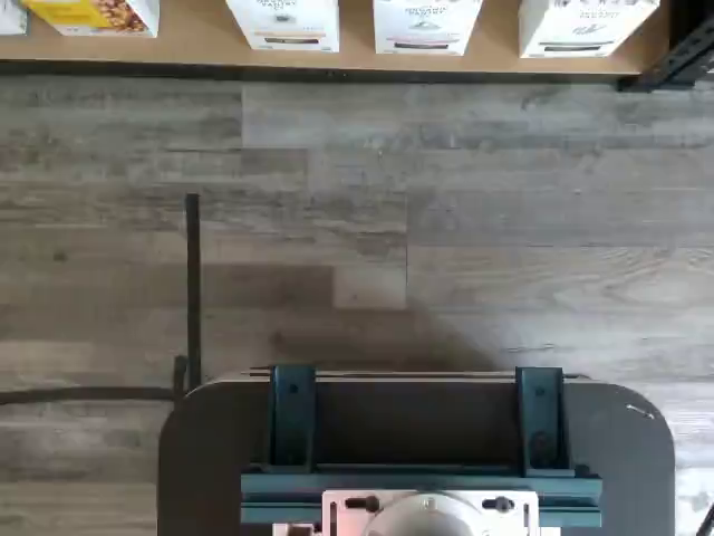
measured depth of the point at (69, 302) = 1005 mm
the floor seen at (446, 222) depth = 987 mm
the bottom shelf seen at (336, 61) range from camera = 926 mm
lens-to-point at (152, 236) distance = 1002 mm
